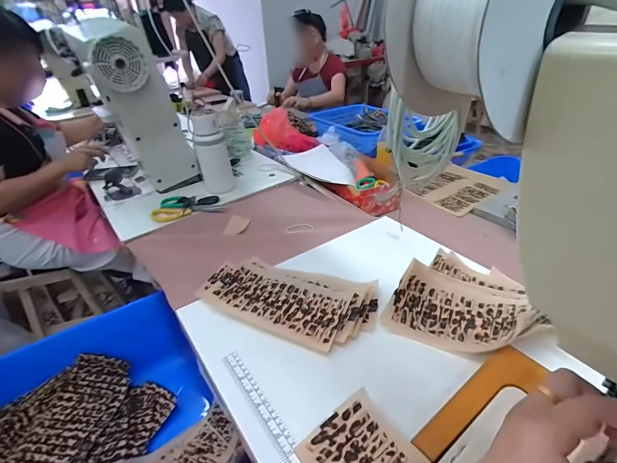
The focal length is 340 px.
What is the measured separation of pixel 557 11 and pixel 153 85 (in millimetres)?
895

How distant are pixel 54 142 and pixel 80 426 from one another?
88.3 cm

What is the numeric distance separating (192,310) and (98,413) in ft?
1.174

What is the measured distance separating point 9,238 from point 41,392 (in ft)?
1.836

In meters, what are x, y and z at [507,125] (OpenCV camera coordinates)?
(0.084, -0.045, 0.142)

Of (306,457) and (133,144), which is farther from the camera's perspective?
(133,144)

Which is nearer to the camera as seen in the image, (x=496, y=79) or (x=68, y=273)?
(x=496, y=79)

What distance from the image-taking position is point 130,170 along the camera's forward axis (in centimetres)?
110.9

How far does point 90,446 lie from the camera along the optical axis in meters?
0.655

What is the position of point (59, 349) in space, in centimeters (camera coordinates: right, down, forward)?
(-53.3, 25.2, 73.9)

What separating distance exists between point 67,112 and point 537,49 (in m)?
2.349

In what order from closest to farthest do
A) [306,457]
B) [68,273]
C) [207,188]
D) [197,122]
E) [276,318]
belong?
[306,457] → [276,318] → [197,122] → [207,188] → [68,273]

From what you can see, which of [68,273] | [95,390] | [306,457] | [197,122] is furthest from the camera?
[68,273]

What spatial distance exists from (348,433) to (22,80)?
154.7 cm

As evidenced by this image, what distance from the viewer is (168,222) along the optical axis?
0.871 meters

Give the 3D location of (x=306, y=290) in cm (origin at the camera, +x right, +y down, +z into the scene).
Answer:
(-0.3, 10.4, 59.9)

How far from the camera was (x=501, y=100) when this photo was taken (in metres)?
0.133

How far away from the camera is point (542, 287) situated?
6.76 inches

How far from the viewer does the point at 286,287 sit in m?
0.607

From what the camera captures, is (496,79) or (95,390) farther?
(95,390)

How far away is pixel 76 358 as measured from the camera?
0.757 meters

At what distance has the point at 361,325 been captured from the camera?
54.6 centimetres

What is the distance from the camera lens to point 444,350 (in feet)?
1.643
